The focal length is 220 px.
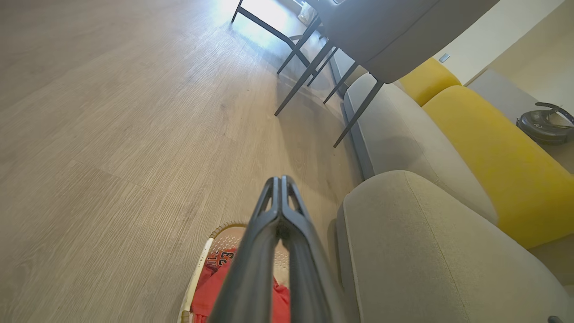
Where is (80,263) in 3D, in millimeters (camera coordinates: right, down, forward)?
(-364, 196, 371)

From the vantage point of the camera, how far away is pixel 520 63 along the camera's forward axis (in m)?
1.859

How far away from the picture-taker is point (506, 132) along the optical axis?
125.5 centimetres

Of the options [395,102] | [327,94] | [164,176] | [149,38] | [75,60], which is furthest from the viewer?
[327,94]

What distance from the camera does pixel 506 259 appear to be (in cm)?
51.2

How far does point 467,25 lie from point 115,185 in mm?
1230

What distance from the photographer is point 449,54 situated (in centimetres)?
230.3

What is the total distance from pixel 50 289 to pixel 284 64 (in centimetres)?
138.1

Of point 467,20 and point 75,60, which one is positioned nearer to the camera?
point 75,60

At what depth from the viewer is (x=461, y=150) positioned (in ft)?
4.570

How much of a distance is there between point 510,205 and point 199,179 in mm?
1423

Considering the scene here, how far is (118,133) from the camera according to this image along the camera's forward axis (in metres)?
0.580

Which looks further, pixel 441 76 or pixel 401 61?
pixel 441 76

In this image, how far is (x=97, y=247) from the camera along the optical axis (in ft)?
1.312

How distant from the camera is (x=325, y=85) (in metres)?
1.826

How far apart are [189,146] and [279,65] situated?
1.066 m

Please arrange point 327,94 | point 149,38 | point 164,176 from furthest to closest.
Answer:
point 327,94 > point 149,38 > point 164,176

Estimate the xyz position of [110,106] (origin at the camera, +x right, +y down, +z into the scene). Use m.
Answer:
(-0.505, -0.135, 0.619)

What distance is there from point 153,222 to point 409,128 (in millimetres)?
1096

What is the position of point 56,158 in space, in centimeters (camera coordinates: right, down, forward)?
(-50.6, 1.1, 46.2)

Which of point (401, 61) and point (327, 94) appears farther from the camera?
point (327, 94)

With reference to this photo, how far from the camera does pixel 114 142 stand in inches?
22.03

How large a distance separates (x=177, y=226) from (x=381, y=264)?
1.628 feet
